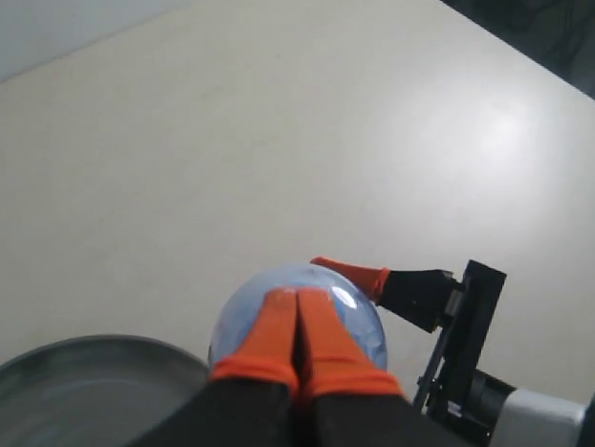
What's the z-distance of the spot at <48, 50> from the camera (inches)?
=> 19 in
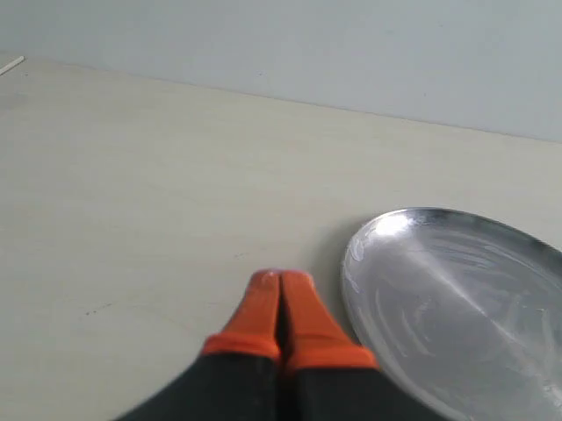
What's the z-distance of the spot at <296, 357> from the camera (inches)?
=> 3 in
